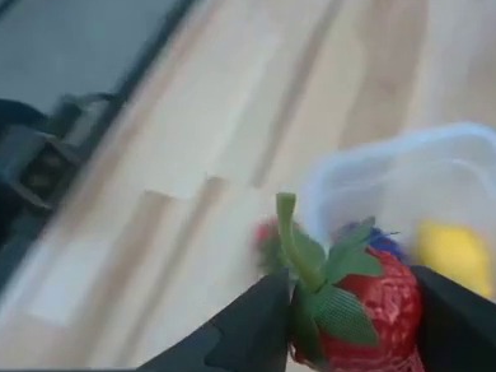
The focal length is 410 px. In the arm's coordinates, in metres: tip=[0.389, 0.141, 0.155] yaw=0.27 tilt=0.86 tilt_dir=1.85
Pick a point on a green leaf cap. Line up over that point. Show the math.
Green leaf cap: at (316, 266)
Where the gripper would land: (350, 282)
Gap right in the image ≈ -0.009 m
Gap up in the image ≈ 0.000 m
Image right, in the arm's axes = (cos(yaw), sin(yaw)) = (cos(0.27), sin(0.27)) = (0.964, 0.267)
Image up, in the arm's axes = (-sin(yaw), cos(yaw)) = (-0.267, 0.964)
Move = gap right × image right + gap up × image up = -0.009 × (0.964, 0.267) + 0.000 × (-0.267, 0.964) = (-0.009, -0.002) m
Target = tip + move = (0.389, 0.141) + (-0.009, -0.002) = (0.380, 0.139) m
Distance to move = √((-0.009)² + (-0.002)²) = 0.009 m
Lined up to begin with (within 0.02 m)? 0.009 < 0.02, so yes
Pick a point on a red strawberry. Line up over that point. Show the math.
Red strawberry: at (363, 314)
Where the gripper would land: (350, 282)
Gap right in the image ≈ 0.001 m
Gap up in the image ≈ -0.013 m
Image right, in the arm's axes = (cos(yaw), sin(yaw)) = (cos(0.27), sin(0.27)) = (0.964, 0.267)
Image up, in the arm's axes = (-sin(yaw), cos(yaw)) = (-0.267, 0.964)
Move = gap right × image right + gap up × image up = 0.001 × (0.964, 0.267) + (-0.013) × (-0.267, 0.964) = (0.004, -0.012) m
Target = tip + move = (0.389, 0.141) + (0.004, -0.012) = (0.393, 0.129) m
Distance to move = √(0.004² + (-0.012)²) = 0.013 m
Lined up to begin with (within 0.02 m)? 0.013 < 0.02, so yes
